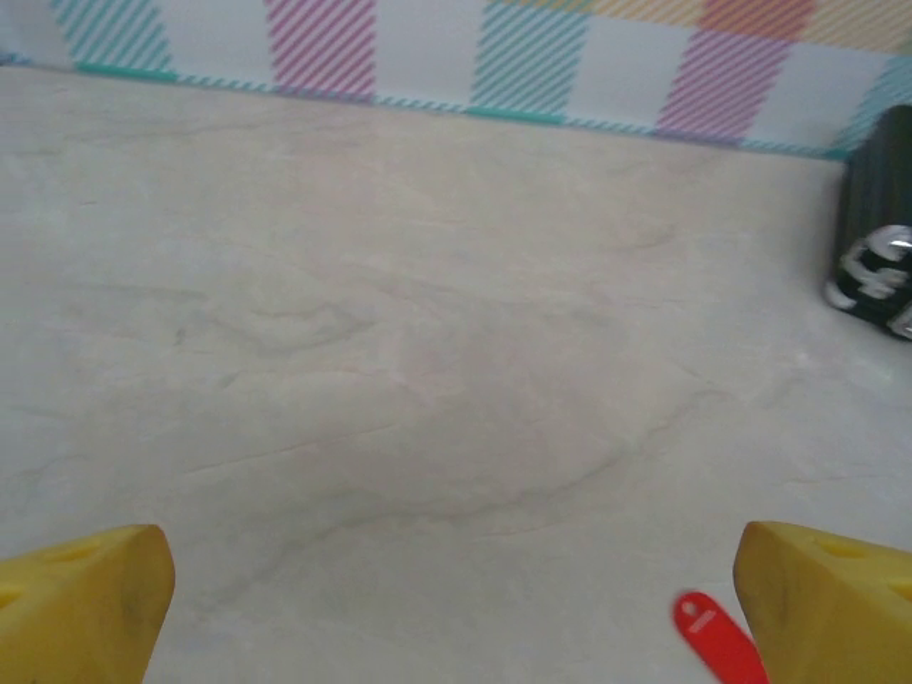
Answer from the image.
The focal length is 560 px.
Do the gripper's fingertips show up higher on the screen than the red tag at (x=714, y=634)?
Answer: Yep
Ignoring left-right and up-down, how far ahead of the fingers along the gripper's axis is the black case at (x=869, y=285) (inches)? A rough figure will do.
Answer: Roughly 10 in
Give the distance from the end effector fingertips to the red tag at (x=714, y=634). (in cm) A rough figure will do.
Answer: Roughly 20 cm
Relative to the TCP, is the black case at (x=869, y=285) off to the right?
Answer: Yep
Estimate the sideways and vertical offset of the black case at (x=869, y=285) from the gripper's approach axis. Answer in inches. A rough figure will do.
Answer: 10 in to the right, 2 in down
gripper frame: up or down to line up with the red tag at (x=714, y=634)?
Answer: Down
